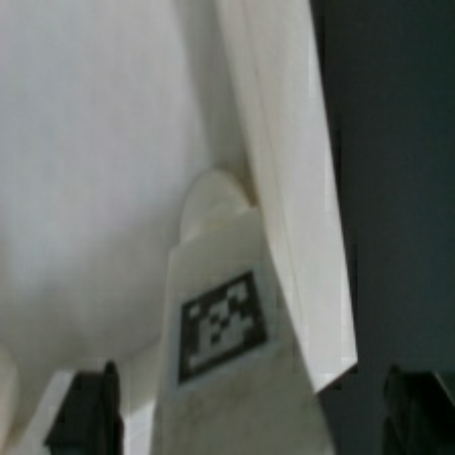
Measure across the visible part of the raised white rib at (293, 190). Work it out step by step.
True span ≈ 2.9 cm
Endpoints: (259, 197), (334, 182)
Apparent span = √((334 − 259)² + (197 − 182)²) = 76 px
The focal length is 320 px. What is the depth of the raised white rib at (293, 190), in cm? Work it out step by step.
Distance = focal length × true span / apparent span = 320 × 2.9 / 76 = 12.2 cm
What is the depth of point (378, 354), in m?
0.174
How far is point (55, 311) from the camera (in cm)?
14.2
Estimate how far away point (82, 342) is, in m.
0.146
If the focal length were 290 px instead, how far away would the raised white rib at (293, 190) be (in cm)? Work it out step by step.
Distance = focal length × true span / apparent span = 290 × 2.9 / 76 = 11.1 cm
